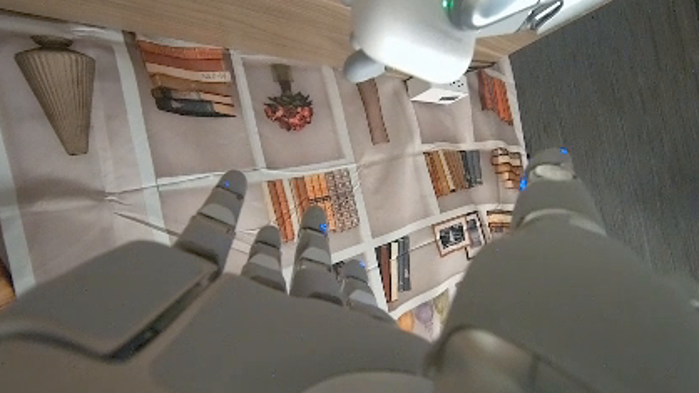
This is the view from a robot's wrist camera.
How far does the point at (24, 134) lie from the point of view of this shot?
a: 926 millimeters b: 235 millimeters c: 1841 millimeters d: 466 millimeters
Answer: d
Now determine: the point at (452, 116) or the point at (84, 255), which is farther from the camera?
a: the point at (452, 116) b: the point at (84, 255)
Answer: a
How far from the point at (370, 213) is the point at (452, 116)?
a: 180 millimeters b: 1671 millimeters c: 795 millimeters d: 378 millimeters
Answer: d
How much more distant from the viewpoint is the point at (666, 139) than the point at (407, 56)?
a: 915 millimeters b: 2824 millimeters c: 1332 millimeters d: 1940 millimeters
Answer: c
How far is the point at (370, 213) from me, looking through this camera?
a: 736 millimeters b: 3294 millimeters c: 1557 millimeters
Answer: a
I'd like the distance from the camera to the point at (627, 203).
a: 463 millimeters b: 854 millimeters c: 251 millimeters d: 1574 millimeters
Answer: d
